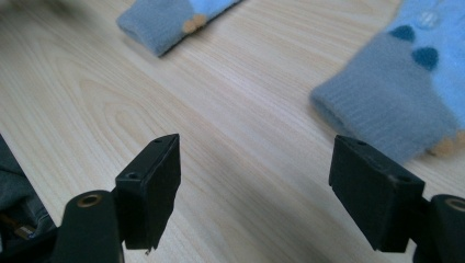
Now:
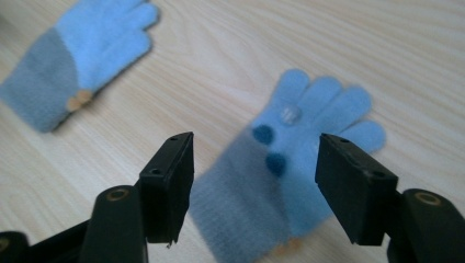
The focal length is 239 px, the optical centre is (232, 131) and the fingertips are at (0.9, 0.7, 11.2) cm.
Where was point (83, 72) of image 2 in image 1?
[198, 3]
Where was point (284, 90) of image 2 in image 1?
[413, 4]
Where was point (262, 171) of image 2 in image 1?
[409, 66]
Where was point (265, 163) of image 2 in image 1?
[412, 58]
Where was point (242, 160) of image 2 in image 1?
[381, 59]
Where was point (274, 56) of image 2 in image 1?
out of view
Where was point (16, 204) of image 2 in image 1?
[124, 119]
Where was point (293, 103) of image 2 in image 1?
[430, 9]
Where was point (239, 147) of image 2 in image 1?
[375, 47]
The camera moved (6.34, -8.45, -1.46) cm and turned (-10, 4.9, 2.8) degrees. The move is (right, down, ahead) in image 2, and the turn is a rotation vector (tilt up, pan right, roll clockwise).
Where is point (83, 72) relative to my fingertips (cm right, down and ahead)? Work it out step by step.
Same point in image 1: (198, 3)
Lens distortion: small
With the camera's turn undone = (198, 3) rotated by (10, -4.9, -2.8) degrees = (163, -57)
Disparity in y = -57 - 72 = -129 px
Pixels from centre = -57 - 131 = -188 px
Depth = (focal length * move down - pixels from centre * move ahead) / disparity = (239 * (-8.45) - (-188) * (-1.46)) / (-129) = (-2019.55 - 274.48) / (-129) = -2294.03 / (-129) = 17.8 cm
Right of the camera = (x - centre x) * depth / focal length = (83 - 232) * 17.8 / 239 = -11.1 cm
Down from the camera = (y - centre y) * depth / focal length = (72 - 131) * 17.8 / 239 = -4.4 cm
From the fingertips = (right, down, depth) - fingertips = (-11.1, -4.4, 17.8) - (0.9, 0.7, 11.2) = (-12.0, -5.1, 6.6) cm
Is that point where the fingertips would close? no
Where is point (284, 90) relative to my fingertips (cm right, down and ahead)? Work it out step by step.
Same point in image 1: (413, 4)
Lens distortion: small
With the camera's turn undone = (413, 4) rotated by (10, -4.9, -2.8) degrees = (394, -54)
Disparity in y = -54 - 90 = -144 px
Pixels from centre = -54 - 131 = -185 px
Depth = (focal length * move down - pixels from centre * move ahead) / disparity = (239 * (-8.45) - (-185) * (-1.46)) / (-144) = (-2019.55 - 270.1) / (-144) = -2289.65 / (-144) = 15.9 cm
Right of the camera = (x - centre x) * depth / focal length = (284 - 232) * 15.9 / 239 = 3.5 cm
Down from the camera = (y - centre y) * depth / focal length = (90 - 131) * 15.9 / 239 = -2.7 cm
From the fingertips = (right, down, depth) - fingertips = (3.5, -2.7, 15.9) - (0.9, 0.7, 11.2) = (2.6, -3.4, 4.7) cm
Is that point where the fingertips would close? no
